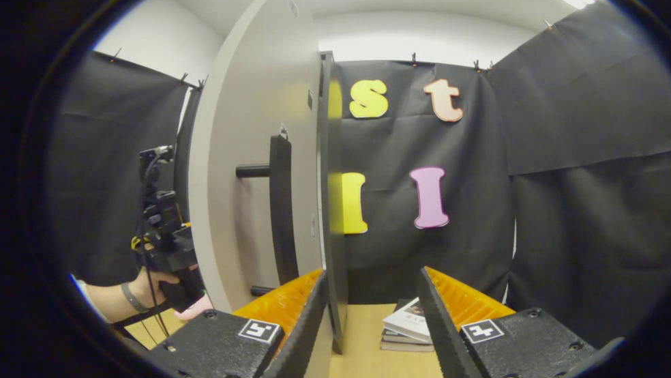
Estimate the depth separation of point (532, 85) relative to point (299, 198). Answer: 20.2 cm
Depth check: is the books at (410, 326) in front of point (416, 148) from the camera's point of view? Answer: Yes
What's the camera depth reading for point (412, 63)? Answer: 89.4 cm
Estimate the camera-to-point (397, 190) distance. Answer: 86.7 cm
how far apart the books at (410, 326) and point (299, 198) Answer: 47.9 cm
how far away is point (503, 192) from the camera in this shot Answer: 75.2 cm
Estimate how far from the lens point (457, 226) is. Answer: 80.5 cm
